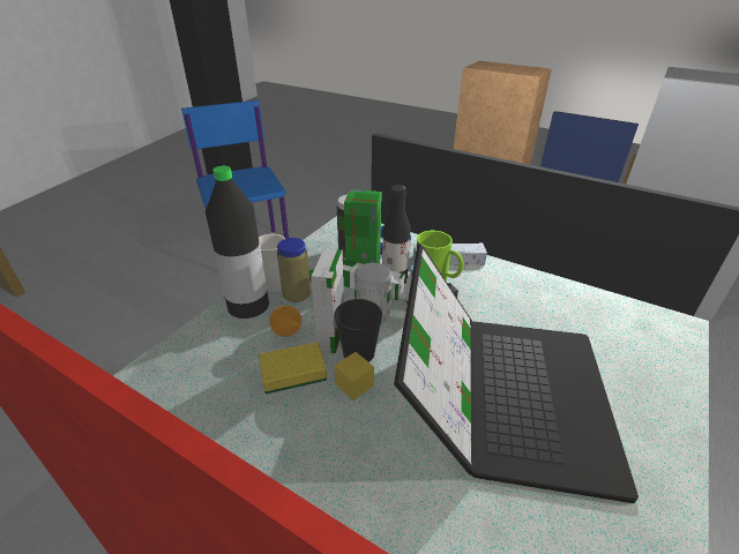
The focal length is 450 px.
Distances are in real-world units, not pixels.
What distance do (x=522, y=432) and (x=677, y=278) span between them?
2.285ft

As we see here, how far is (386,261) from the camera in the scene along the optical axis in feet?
3.321

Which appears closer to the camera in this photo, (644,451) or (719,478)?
(644,451)

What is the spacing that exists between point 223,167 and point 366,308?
0.361 meters

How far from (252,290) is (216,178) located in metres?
0.234

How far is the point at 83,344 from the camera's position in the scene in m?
2.190

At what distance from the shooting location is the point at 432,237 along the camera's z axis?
1.051 metres

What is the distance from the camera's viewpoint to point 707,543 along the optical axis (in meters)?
0.594

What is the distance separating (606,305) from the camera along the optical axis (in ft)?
3.252

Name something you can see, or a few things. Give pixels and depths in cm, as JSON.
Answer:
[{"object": "bottle", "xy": [396, 233], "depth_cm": 96.0}, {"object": "laptop", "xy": [509, 396], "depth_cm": 77.1}, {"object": "block", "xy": [353, 375], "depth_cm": 76.0}]

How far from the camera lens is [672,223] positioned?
1.061 meters

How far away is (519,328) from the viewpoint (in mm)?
912

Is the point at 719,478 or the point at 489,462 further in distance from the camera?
the point at 719,478

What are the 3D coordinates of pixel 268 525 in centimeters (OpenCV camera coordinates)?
(-6.5, 16.0, 29.2)

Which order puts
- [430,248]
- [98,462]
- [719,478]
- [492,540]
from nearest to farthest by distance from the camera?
[98,462]
[492,540]
[430,248]
[719,478]

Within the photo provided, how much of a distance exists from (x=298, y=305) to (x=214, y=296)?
1.667 m

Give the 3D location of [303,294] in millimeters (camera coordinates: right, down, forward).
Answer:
(-143, 39, 982)

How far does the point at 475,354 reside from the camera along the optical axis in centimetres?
85.1
